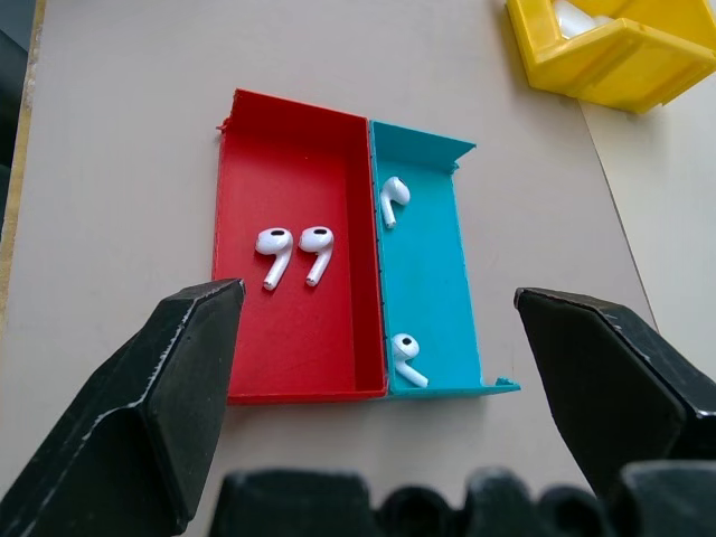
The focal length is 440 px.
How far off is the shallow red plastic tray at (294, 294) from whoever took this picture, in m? 0.222 m
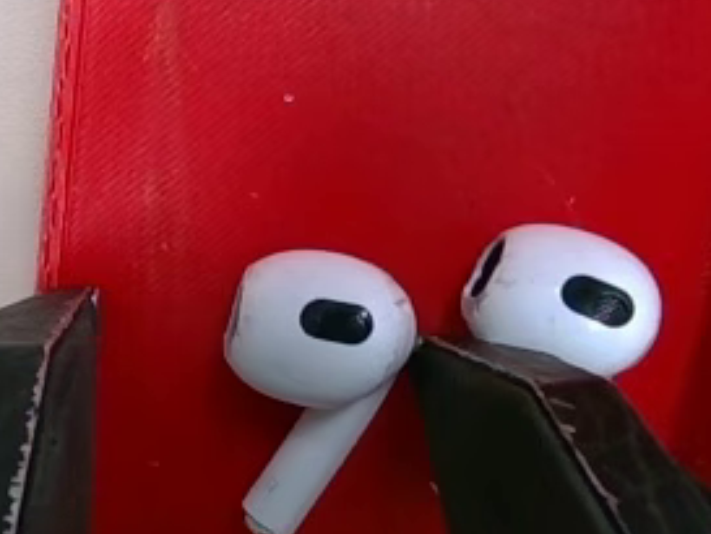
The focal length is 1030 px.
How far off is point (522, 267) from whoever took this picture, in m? 0.103 m
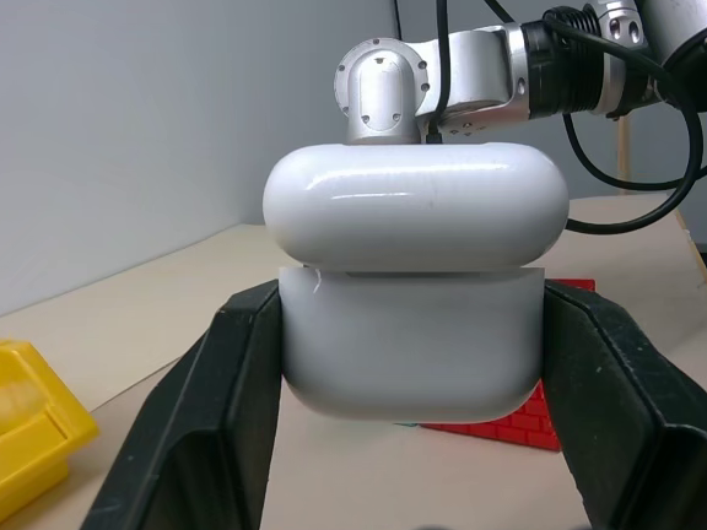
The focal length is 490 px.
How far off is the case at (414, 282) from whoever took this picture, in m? 0.086 m
